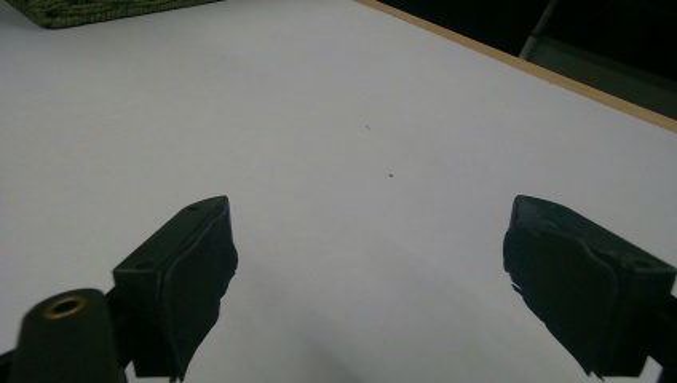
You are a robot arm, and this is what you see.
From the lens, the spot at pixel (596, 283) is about 6.6 centimetres away.
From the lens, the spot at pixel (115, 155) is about 19.2 centimetres away.
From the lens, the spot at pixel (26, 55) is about 24.9 centimetres away.
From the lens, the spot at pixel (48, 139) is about 19.3 centimetres away.
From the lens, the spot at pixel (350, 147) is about 23.1 centimetres away.
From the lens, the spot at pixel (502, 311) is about 16.1 centimetres away.
